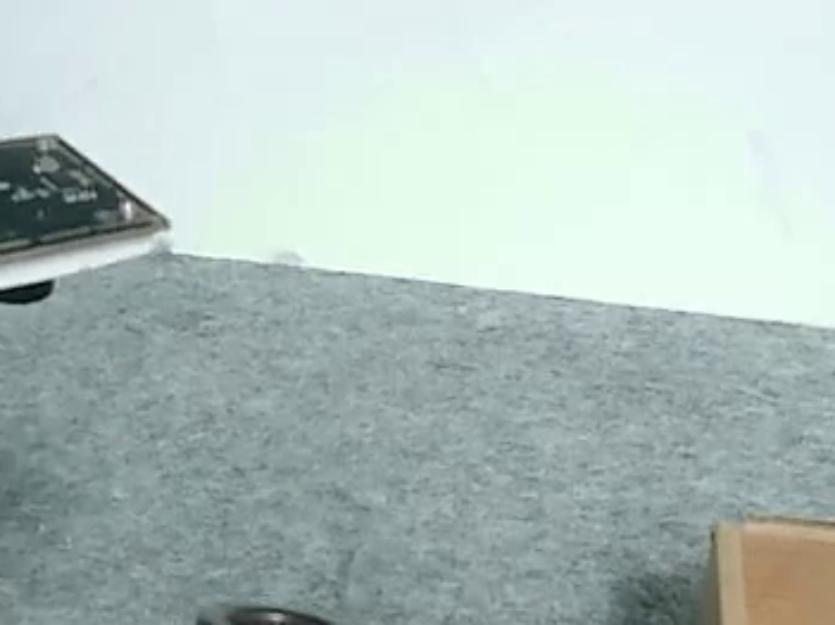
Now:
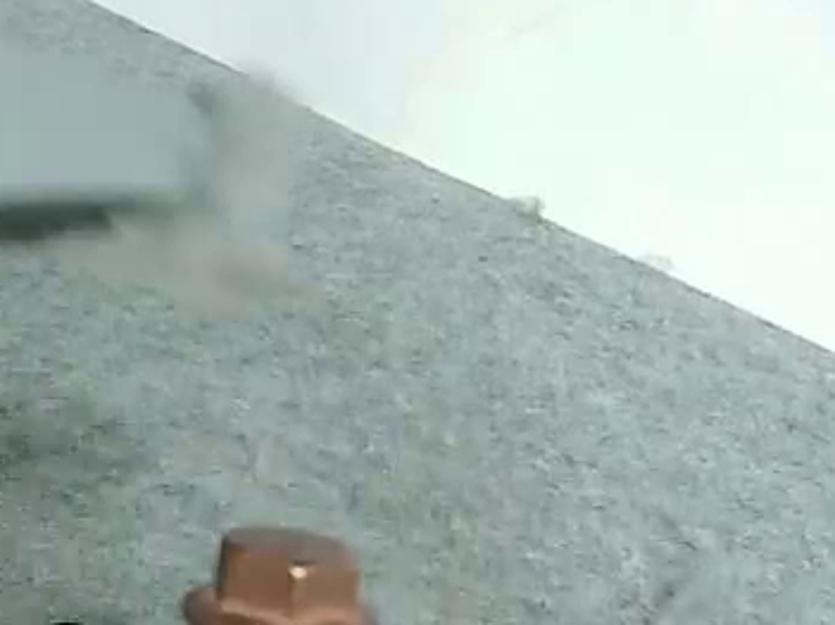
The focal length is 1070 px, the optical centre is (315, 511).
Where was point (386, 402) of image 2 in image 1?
[50, 480]
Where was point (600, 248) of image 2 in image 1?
[233, 263]
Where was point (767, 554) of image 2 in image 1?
[437, 491]
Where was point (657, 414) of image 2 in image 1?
[314, 399]
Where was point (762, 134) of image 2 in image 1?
[323, 117]
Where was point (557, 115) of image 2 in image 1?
[146, 157]
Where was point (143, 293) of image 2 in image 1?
out of view
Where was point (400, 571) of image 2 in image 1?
out of view
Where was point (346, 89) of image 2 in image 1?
out of view
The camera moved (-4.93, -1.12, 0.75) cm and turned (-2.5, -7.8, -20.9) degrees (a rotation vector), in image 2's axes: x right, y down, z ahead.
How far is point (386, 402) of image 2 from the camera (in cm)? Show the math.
Same point in image 1: (50, 480)
Lens distortion: small
Without the rotation = (50, 480) rotated by (2.5, 7.8, 20.9) degrees = (233, 370)
Shift in x = 233 - 386 = -153 px
Pixels from centre = 233 - 315 = -82 px
Depth = (focal length * move right - pixels from centre * move ahead) / shift = (1070 * (-4.93) - (-82) * 0.75) / (-153) = (-5275.1 - (-61.5)) / (-153) = -5213.6 / (-153) = 34.1 cm
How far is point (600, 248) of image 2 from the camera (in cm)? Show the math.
Same point in image 1: (233, 263)
Lens distortion: small
Without the rotation = (233, 263) rotated by (2.5, 7.8, 20.9) degrees = (480, 226)
Shift in x = 480 - 600 = -120 px
Pixels from centre = 480 - 315 = 165 px
Depth = (focal length * move right - pixels from centre * move ahead) / shift = (1070 * (-4.93) - 165 * 0.75) / (-120) = (-5275.1 - 123.75) / (-120) = -5398.85 / (-120) = 45.0 cm
